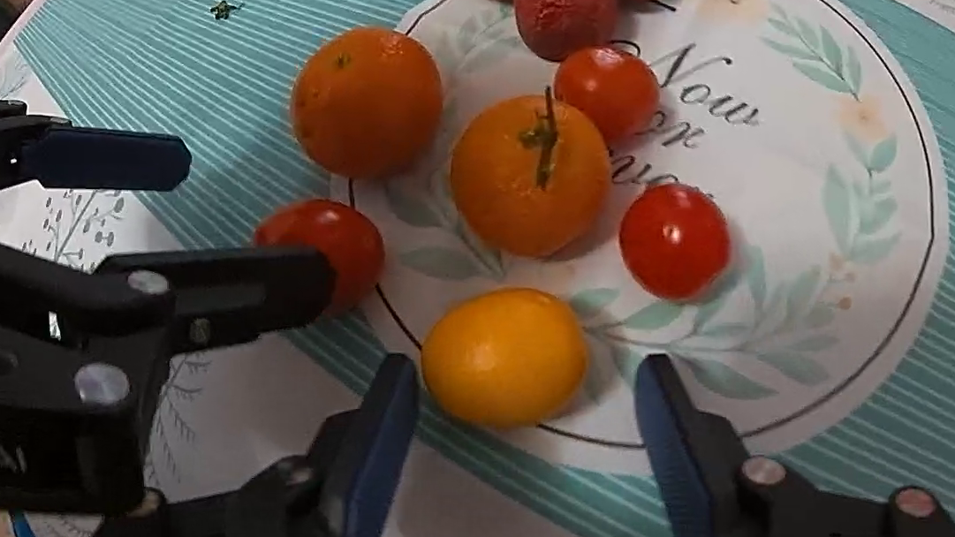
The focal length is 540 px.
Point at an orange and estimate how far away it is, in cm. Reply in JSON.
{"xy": [364, 105], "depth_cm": 13.5}
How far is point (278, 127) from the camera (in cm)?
17.7
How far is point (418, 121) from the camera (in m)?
0.143
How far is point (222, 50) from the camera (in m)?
0.203
